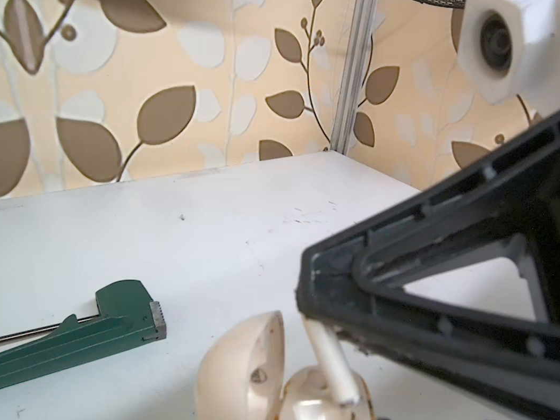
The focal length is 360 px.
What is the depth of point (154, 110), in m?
0.541
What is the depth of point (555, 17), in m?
0.117
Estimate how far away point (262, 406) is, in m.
0.074
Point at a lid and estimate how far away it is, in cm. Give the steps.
Pixel: (238, 385)
Edges: (198, 370), (280, 388)
Size in the image = √((280 - 198)² + (388 - 370)²) = 84 px
Physical size ≈ 1.8 cm
Distance = focal length × physical size / size in the image = 360 × 1.8 / 84 = 7.7 cm
